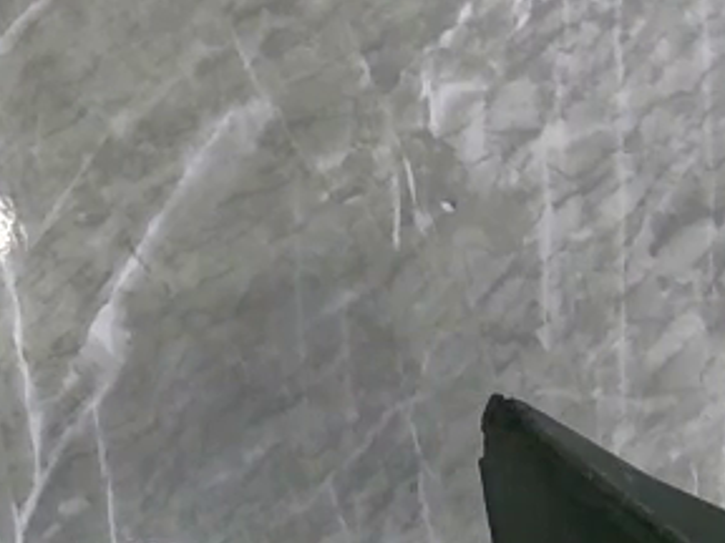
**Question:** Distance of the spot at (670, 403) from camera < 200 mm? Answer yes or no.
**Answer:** No.

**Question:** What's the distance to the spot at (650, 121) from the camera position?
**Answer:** Close to 362 mm.

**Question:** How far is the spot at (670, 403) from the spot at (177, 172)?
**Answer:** Approximately 191 mm.

